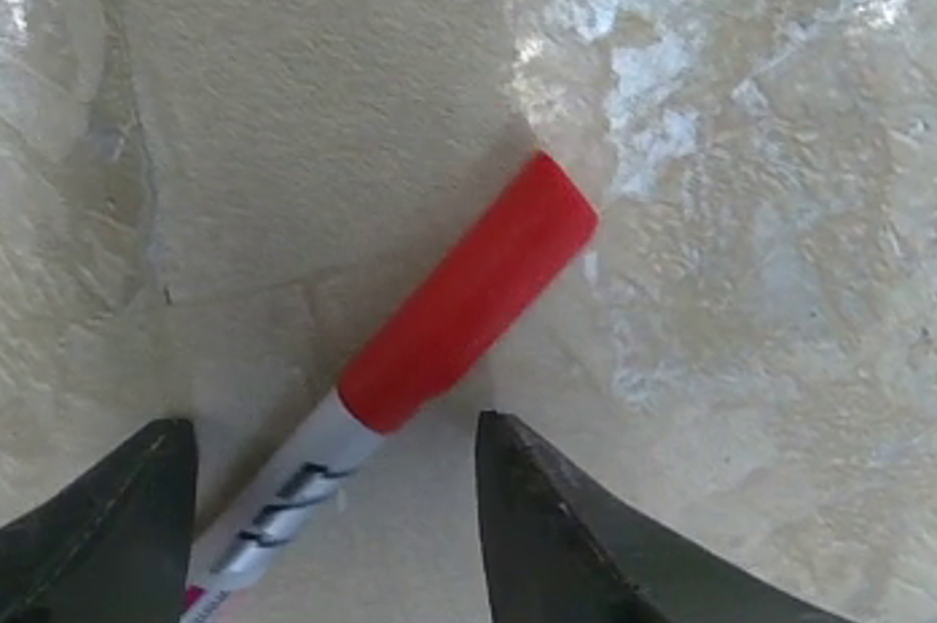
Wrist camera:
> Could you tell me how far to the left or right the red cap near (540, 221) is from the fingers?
1.1 inches to the right, roughly.
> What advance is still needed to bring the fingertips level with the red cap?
Still 0.5 inches.
